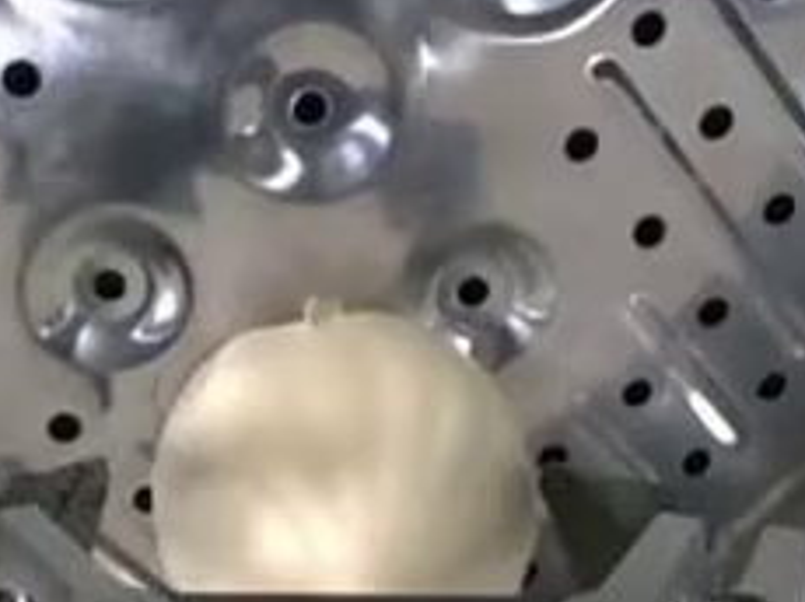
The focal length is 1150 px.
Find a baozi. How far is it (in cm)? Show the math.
Pixel: (334, 467)
Edge pixels: (159, 448), (526, 448)
Span in pixels = 526 - 159 = 367 px
Actual span ≈ 7.6 cm
Depth = focal length * actual span / span in pixels = 1150 * 7.6 / 367 = 23.8 cm
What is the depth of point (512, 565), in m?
0.23
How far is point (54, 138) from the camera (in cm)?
21.1
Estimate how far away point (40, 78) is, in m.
0.21
